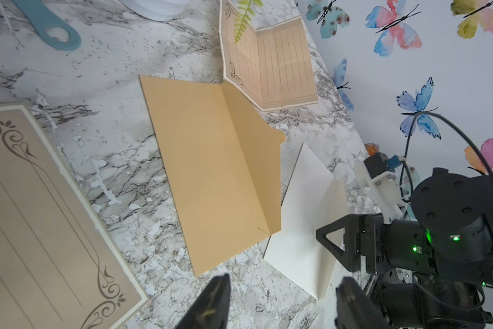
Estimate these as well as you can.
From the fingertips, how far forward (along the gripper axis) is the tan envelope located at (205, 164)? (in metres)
Around 0.193 m.
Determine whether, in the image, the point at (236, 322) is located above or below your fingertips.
Below.
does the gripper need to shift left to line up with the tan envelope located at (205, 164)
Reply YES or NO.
YES.
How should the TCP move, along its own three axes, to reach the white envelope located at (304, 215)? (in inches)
Right by 1.5 in / down by 6.7 in / forward by 9.3 in.
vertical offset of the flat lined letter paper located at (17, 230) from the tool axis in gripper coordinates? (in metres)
Down by 0.034 m.
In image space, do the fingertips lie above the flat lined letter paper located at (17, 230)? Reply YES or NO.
NO.
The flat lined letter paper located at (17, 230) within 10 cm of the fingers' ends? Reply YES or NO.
NO.
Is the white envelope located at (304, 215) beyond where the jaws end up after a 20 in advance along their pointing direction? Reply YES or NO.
NO.
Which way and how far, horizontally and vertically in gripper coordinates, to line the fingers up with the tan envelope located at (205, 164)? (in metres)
Left by 0.095 m / down by 0.056 m.
